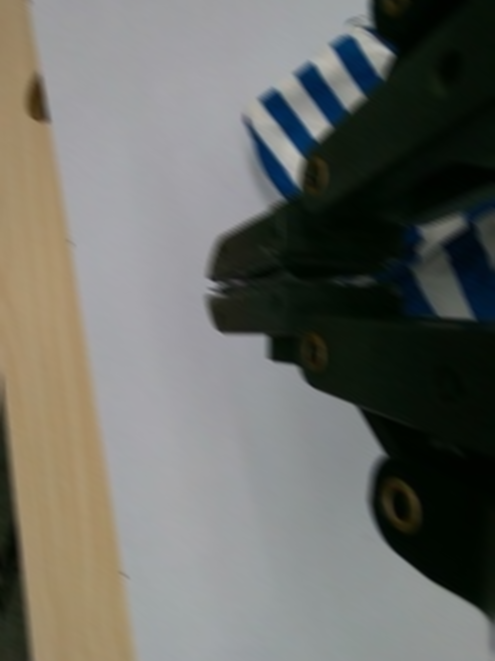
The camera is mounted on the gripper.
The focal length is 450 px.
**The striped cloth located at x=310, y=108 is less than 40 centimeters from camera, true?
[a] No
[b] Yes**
b

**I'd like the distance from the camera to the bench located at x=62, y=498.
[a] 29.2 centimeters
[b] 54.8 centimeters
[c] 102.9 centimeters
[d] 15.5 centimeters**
a

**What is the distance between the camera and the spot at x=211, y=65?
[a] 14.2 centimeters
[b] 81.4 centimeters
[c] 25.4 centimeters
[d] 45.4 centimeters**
c

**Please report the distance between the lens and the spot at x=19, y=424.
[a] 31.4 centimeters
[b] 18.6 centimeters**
a

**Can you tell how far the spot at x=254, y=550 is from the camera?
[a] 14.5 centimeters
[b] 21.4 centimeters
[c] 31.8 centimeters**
b

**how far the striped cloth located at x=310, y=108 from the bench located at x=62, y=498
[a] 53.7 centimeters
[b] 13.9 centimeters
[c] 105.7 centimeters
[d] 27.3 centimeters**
d

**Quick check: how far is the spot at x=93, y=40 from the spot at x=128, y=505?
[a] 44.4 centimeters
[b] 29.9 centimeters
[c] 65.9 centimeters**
b

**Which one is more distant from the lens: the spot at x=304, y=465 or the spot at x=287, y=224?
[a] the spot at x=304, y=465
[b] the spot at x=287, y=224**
a

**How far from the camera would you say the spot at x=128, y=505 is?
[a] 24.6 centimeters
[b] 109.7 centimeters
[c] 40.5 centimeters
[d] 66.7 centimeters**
a

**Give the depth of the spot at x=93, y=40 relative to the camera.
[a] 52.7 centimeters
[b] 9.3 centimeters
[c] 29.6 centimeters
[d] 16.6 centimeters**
c

